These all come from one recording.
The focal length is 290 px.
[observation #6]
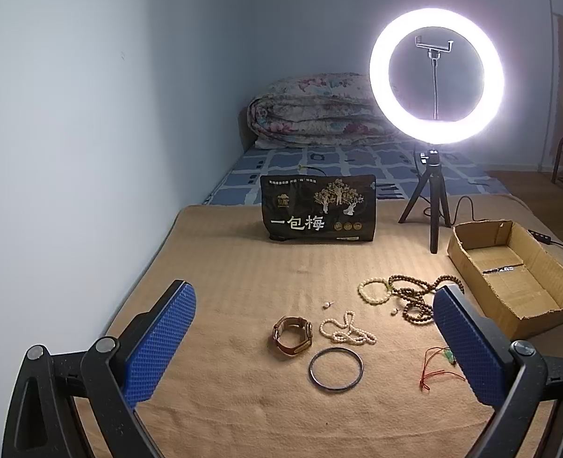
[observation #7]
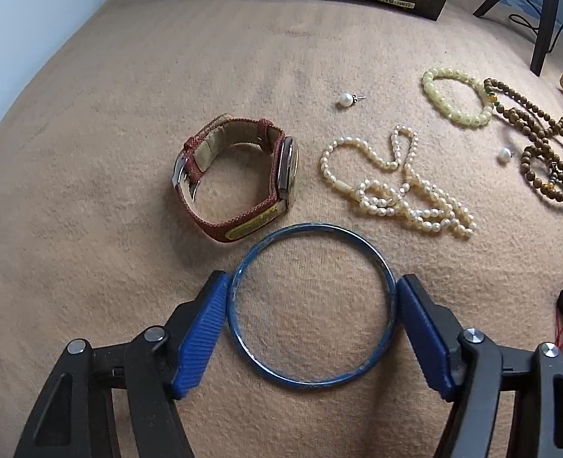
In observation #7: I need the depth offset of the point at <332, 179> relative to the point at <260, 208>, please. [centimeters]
2.2
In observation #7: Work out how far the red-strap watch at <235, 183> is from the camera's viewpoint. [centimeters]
14.0
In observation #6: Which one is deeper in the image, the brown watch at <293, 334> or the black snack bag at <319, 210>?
black snack bag
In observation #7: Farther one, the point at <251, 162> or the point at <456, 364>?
point at <251, 162>
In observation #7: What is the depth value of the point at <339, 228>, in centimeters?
12.6
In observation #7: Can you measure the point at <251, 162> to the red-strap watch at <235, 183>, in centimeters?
1.4
